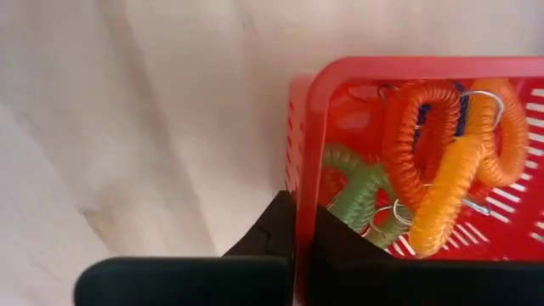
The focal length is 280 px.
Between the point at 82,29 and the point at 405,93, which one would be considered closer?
the point at 82,29

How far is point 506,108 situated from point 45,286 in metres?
0.236

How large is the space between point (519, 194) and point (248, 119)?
158 mm

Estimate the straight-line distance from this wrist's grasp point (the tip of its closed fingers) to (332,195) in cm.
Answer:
3.5

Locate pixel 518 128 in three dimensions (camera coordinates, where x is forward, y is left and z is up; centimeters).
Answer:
(12.6, -11.4, 1.2)

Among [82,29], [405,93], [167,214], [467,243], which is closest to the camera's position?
[82,29]

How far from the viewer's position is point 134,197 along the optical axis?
132 millimetres

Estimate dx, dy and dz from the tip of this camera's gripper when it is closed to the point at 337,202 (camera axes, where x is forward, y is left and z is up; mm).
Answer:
(22, -21, -4)

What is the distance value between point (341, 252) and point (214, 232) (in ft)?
0.357

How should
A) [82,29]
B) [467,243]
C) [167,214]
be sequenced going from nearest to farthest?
[82,29]
[167,214]
[467,243]

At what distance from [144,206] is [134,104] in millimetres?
51

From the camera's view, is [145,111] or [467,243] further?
[467,243]

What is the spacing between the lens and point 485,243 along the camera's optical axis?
163 millimetres

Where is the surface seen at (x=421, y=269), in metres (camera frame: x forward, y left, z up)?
(0.035, -0.020, -0.015)

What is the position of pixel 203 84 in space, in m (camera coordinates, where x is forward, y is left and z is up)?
(0.121, 0.029, 0.031)

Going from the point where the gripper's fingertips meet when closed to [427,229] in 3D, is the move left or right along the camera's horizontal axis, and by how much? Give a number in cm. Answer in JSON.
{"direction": "right", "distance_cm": 5.2}

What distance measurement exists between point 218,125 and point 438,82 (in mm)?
100

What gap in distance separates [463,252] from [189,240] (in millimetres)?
161

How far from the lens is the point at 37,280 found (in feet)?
0.437

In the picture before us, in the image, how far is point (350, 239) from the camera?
0.221 feet

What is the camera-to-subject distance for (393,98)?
126 millimetres

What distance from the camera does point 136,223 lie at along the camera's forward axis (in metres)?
0.138

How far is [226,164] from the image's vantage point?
141 mm

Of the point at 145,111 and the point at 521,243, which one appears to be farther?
the point at 521,243

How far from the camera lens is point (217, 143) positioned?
13.4cm

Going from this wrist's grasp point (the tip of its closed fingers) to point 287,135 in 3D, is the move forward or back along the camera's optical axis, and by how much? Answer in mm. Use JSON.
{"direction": "forward", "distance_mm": 37}

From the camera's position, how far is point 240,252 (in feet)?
0.197
